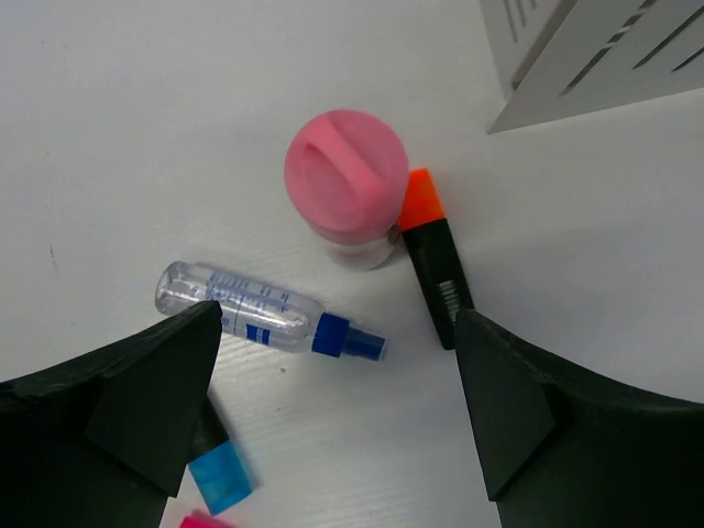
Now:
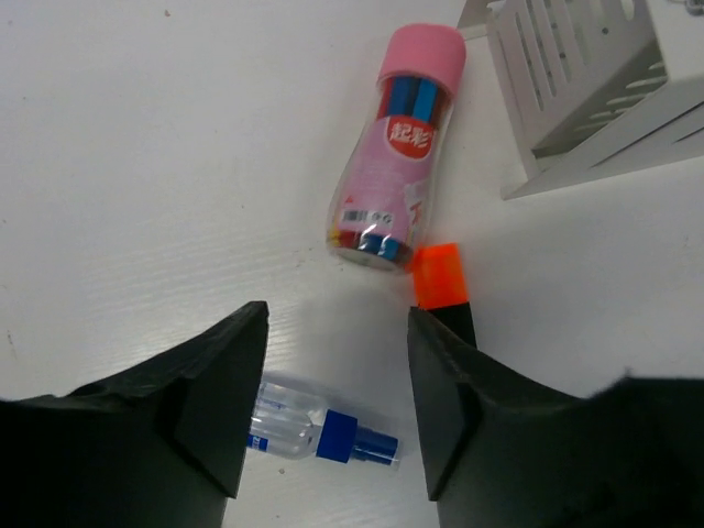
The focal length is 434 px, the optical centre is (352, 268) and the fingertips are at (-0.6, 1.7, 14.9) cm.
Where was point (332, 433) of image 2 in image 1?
[326, 333]
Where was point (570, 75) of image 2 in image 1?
[534, 1]
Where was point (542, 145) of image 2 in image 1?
[519, 77]
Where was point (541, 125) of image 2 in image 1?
[516, 57]
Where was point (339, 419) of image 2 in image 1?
[332, 321]
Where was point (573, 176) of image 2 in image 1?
[547, 106]
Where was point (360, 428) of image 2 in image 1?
[351, 329]
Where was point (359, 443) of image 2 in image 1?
[349, 341]
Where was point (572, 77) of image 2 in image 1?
[536, 3]
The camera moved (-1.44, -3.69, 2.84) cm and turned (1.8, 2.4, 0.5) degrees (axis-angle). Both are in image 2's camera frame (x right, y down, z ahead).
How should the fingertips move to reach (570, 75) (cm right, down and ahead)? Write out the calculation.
Same point in image 1: (534, 1)
Lens distortion: small
Corrected for the turn = (534, 1) rotated by (-1.8, -2.4, -0.5) degrees = (508, 22)
Parallax in x = 508 - 570 = -62 px
Pixels from centre = 508 - 352 = 156 px
Depth = (focal length · move right - pixels from centre · move ahead) / parallax = (434 · (-1.44) - 156 · 2.84) / (-62) = (-624.96 - 443.04) / (-62) = -1068 / (-62) = 17.2 cm
Right of the camera ≈ 8.7 cm
Down from the camera ≈ -7.8 cm
From the fingertips = (right, down, depth) - fingertips = (8.7, -7.8, 17.2) - (-0.6, 1.7, 14.9) = (9.3, -9.5, 2.3) cm
Between the fingers? no
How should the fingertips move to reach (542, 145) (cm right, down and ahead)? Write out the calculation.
Same point in image 1: (519, 77)
Lens distortion: small
Corrected for the turn = (519, 77) rotated by (-1.8, -2.4, -0.5) degrees = (495, 94)
Parallax in y = 94 - 145 = -51 px
Pixels from centre = 94 - 268 = -174 px
Depth = (focal length · move down - pixels from centre · move ahead) / parallax = (434 · (-3.69) - (-174) · 2.84) / (-51) = (-1601.46 - (-494.16)) / (-51) = -1107.3 / (-51) = 21.7 cm
Right of the camera ≈ 9.7 cm
Down from the camera ≈ -6.2 cm
From the fingertips = (right, down, depth) - fingertips = (9.7, -6.2, 21.7) - (-0.6, 1.7, 14.9) = (10.3, -7.9, 6.8) cm
Between the fingers? no
